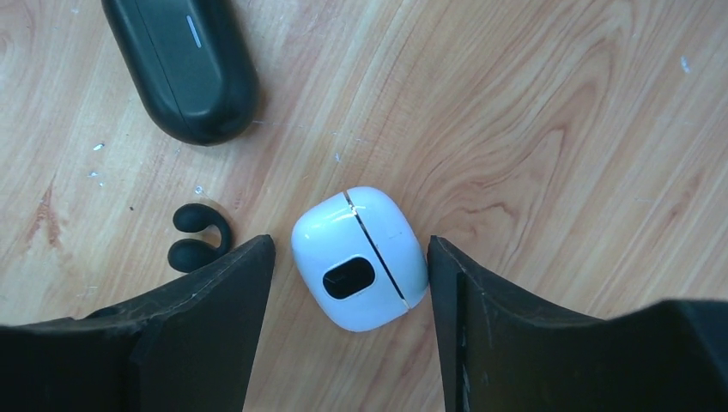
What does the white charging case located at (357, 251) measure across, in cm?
Best guess: 4.4 cm.
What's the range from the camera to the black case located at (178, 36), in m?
0.115 m or so.
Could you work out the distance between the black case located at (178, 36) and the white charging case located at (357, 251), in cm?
I get 9.0 cm.
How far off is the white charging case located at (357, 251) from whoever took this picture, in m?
The camera is 0.130 m from the white charging case located at (357, 251).
